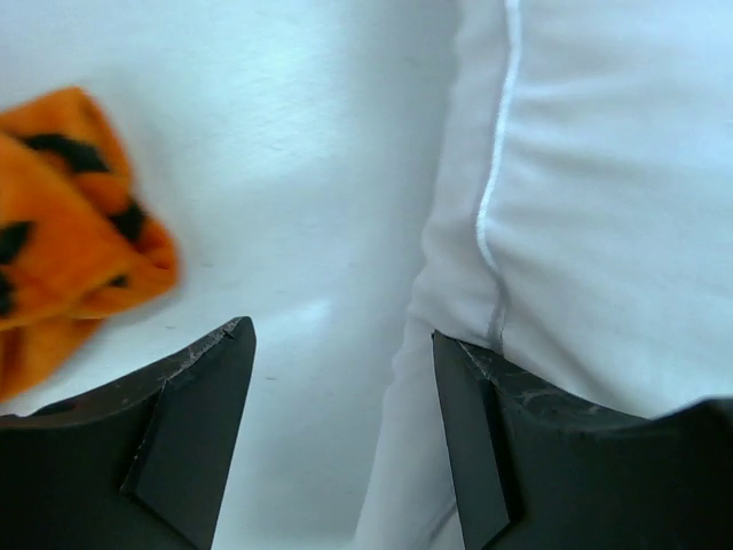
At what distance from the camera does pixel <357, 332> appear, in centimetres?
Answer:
Around 23.5 centimetres
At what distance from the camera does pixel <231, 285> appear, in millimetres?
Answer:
Around 218 millimetres
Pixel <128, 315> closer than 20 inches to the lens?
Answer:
Yes
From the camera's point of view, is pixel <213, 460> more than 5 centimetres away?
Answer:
Yes
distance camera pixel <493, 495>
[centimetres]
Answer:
Around 8.3 centimetres
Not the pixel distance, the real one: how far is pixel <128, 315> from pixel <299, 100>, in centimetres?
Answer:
Around 13.2 centimetres
